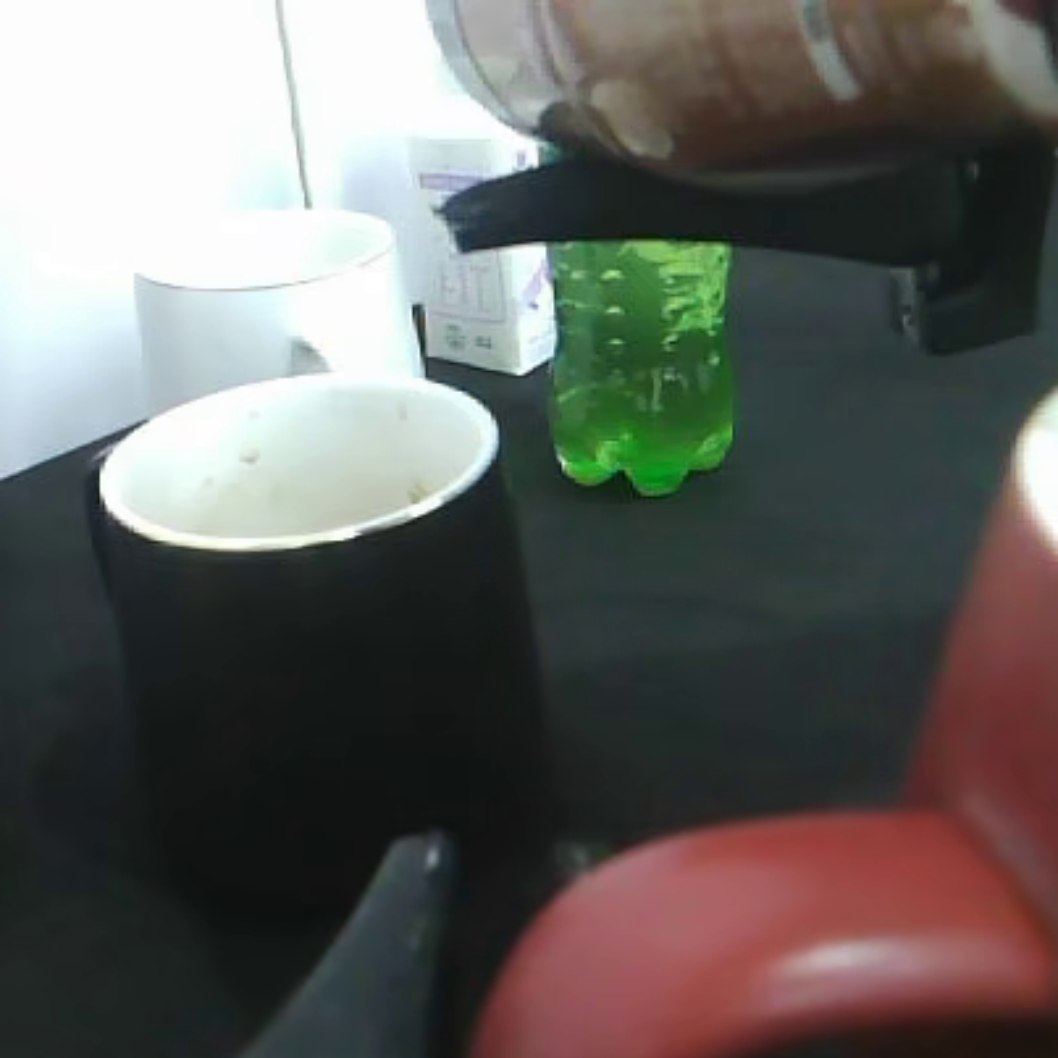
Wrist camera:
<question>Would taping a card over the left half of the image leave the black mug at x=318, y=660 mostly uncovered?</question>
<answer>no</answer>
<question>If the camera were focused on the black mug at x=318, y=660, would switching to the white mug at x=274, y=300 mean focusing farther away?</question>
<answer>yes</answer>
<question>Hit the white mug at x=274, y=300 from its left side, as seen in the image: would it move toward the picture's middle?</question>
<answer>yes</answer>
